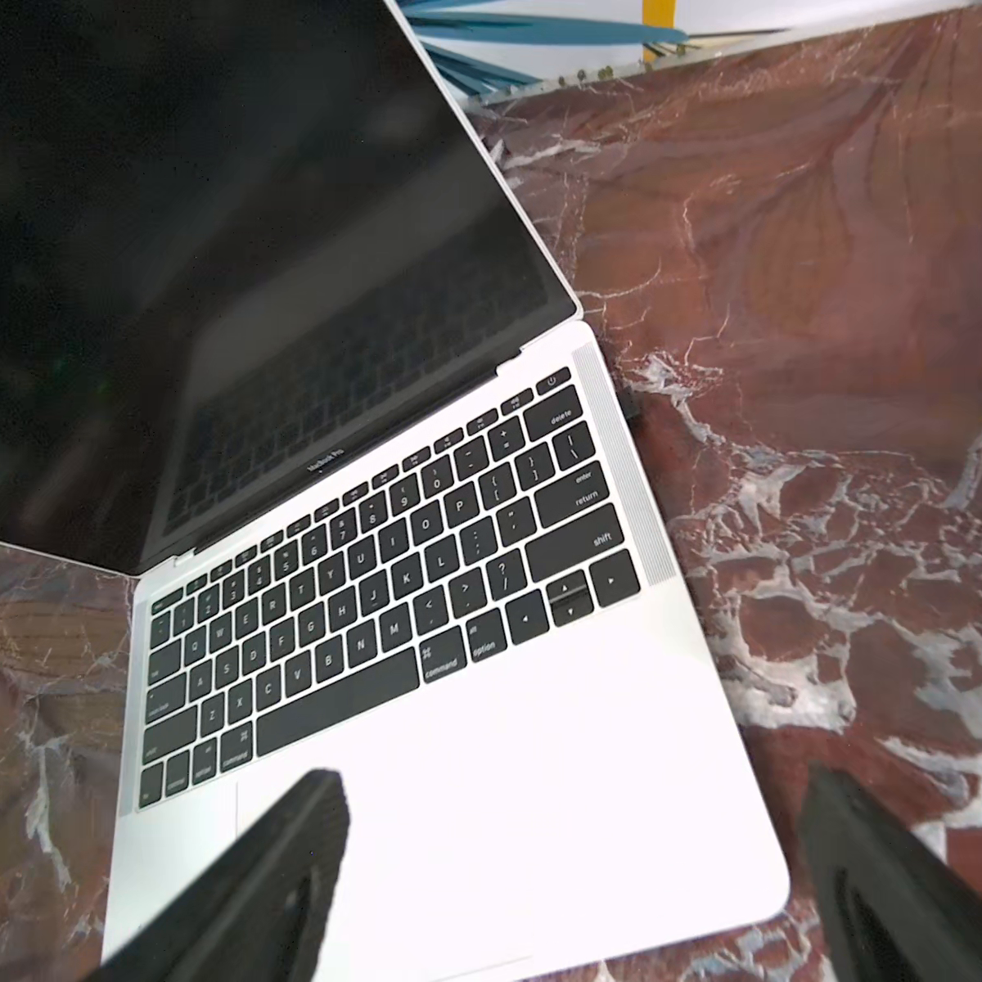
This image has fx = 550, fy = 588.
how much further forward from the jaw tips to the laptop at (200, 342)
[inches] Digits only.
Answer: 5.9
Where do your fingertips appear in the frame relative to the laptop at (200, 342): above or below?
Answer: below
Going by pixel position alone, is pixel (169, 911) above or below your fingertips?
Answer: below
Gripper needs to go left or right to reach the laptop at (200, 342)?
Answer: left
